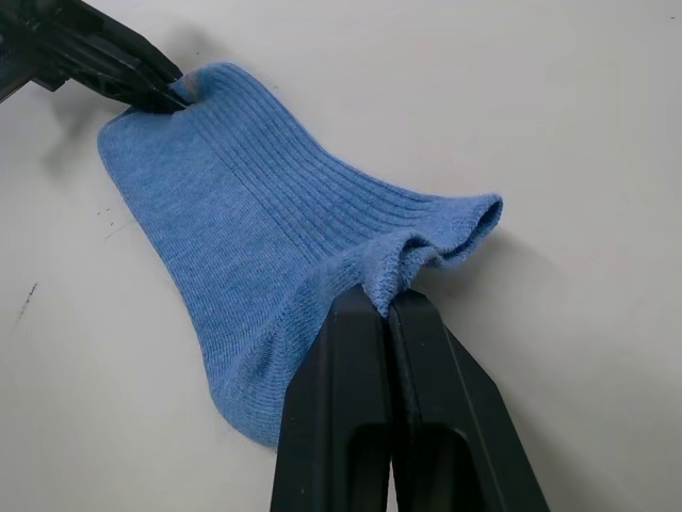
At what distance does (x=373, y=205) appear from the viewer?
13.9 centimetres

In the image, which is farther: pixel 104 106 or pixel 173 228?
pixel 104 106

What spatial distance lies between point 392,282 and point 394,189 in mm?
60

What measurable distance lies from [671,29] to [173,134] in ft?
0.710

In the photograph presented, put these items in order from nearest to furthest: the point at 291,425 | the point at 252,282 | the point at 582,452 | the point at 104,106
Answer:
the point at 291,425, the point at 582,452, the point at 252,282, the point at 104,106

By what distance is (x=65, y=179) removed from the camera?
0.225 meters

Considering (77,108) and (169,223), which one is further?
(77,108)

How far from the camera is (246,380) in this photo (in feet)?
0.387

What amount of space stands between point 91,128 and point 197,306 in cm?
16.6

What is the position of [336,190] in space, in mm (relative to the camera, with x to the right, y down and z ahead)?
(-1, -24, 149)

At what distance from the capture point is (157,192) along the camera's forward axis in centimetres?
18.3

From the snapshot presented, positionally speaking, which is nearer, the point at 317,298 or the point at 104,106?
the point at 317,298

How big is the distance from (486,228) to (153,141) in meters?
0.161

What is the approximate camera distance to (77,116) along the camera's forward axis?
252mm

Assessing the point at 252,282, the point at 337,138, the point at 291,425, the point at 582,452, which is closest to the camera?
the point at 291,425

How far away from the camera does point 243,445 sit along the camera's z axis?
12.1cm

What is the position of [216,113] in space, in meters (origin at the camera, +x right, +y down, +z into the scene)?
(-0.057, -0.067, 0.193)

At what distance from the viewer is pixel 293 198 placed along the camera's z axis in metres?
0.154

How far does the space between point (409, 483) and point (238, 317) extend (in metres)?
0.087

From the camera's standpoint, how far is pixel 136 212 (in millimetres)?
181

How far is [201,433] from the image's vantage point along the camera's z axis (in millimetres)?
128

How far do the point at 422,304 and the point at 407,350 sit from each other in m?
0.013

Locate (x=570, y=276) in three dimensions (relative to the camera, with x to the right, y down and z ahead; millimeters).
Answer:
(68, 6, 121)
